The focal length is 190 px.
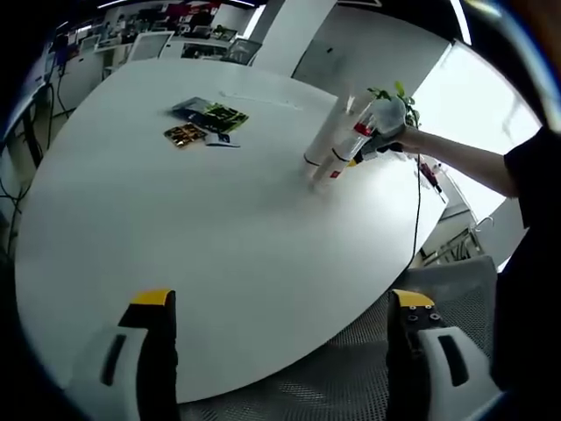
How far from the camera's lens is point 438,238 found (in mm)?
1711

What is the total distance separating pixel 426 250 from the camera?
1.87 meters

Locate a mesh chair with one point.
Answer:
[351,377]

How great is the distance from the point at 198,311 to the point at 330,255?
183 mm

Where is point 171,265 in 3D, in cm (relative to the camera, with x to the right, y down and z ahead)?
(-11.2, 5.5, 15.4)

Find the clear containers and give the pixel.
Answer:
(329, 146)

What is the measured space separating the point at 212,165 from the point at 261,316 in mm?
213

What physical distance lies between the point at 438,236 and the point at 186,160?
2598mm

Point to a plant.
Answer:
(395, 96)

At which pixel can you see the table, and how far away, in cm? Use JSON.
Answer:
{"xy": [193, 263], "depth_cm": 16.6}

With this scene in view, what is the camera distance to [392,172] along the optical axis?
61.8 centimetres

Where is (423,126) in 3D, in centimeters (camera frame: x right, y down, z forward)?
(180.8, -108.2, 169.4)

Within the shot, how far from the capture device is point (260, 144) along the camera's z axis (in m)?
0.34

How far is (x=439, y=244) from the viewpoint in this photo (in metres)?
1.70

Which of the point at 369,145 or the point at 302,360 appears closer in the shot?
the point at 302,360

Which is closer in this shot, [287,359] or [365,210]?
[287,359]

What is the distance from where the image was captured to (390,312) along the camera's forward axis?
87 millimetres

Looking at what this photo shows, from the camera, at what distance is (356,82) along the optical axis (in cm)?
222.0

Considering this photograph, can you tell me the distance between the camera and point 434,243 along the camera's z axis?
1767mm

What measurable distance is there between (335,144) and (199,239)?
0.24m

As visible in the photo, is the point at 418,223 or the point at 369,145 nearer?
the point at 369,145
